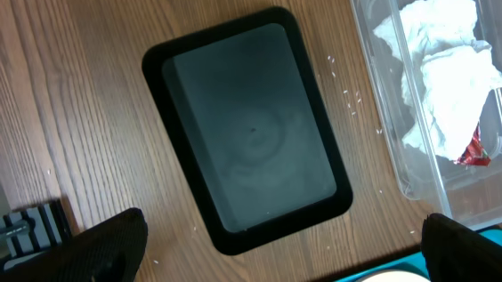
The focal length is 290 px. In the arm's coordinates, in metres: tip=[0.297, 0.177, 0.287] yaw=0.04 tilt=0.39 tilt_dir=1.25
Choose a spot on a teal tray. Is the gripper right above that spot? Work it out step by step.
Teal tray: at (410, 263)
Where the gripper would land: (253, 127)
Offset right in the image ≈ 0.231 m
Offset up in the image ≈ -0.205 m
Image right, in the arm's axes = (cos(yaw), sin(yaw)) = (cos(0.04), sin(0.04)) = (0.999, 0.040)
Image up, in the arm's axes = (-sin(yaw), cos(yaw)) = (-0.040, 0.999)
Move = offset right * image right + offset up * image up = 0.231 * (0.999, 0.040) + (-0.205) * (-0.040, 0.999) = (0.239, -0.196) m
Goal = tip + move = (0.297, 0.177) + (0.239, -0.196) = (0.536, -0.019) m
Length of the move = sqrt(0.239^2 + (-0.196)^2) = 0.309 m
Lined up (within 0.02 m)? 0.309 >= 0.02, so no
